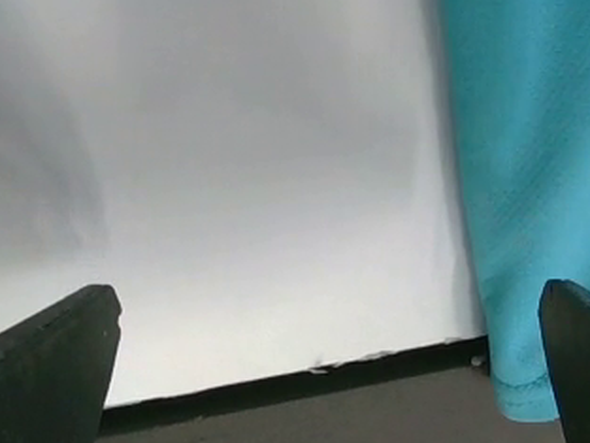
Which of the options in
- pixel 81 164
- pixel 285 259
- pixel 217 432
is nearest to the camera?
pixel 81 164

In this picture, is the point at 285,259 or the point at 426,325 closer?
the point at 285,259

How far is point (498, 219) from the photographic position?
0.583 ft

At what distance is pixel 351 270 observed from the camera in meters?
0.185

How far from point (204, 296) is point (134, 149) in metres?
0.044

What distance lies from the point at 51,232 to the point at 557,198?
11.6 cm

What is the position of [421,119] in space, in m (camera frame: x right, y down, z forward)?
(0.029, -0.023, 0.164)

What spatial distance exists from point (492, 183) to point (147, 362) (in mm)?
95

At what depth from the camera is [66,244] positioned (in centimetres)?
16.0

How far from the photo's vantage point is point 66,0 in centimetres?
13.1

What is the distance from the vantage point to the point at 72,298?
13.6 cm

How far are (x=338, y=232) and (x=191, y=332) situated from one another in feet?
0.145

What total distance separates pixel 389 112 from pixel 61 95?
6.8 centimetres

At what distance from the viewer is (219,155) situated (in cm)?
15.7

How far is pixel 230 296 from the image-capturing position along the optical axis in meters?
0.180

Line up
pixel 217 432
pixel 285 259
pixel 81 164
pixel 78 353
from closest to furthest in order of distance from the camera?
1. pixel 78 353
2. pixel 81 164
3. pixel 285 259
4. pixel 217 432

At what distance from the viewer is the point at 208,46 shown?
5.60 inches

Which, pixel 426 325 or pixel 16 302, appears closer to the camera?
pixel 16 302

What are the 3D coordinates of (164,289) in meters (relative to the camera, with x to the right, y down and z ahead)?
(-0.030, 0.016, 0.174)

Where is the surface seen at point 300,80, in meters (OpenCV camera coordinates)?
(0.001, -0.029, 0.151)

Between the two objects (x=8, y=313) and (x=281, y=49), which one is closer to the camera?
(x=281, y=49)

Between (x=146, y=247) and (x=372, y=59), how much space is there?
0.212 ft

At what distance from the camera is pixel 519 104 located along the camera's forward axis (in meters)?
0.158
